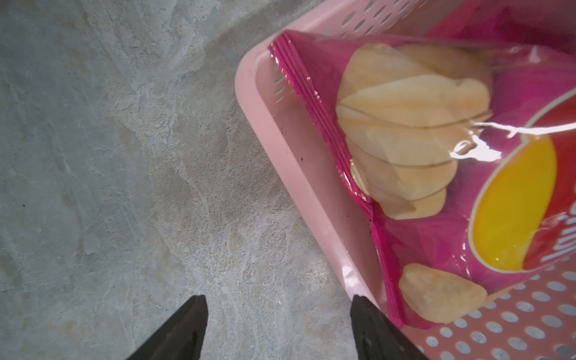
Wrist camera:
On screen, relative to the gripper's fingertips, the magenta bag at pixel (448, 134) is higher.
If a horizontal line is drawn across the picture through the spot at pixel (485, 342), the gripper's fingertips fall above it.
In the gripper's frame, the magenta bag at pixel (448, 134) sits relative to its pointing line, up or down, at 2.7 inches up.
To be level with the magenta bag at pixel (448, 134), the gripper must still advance 0.9 inches.
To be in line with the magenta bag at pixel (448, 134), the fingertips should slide 2.8 inches to the right.
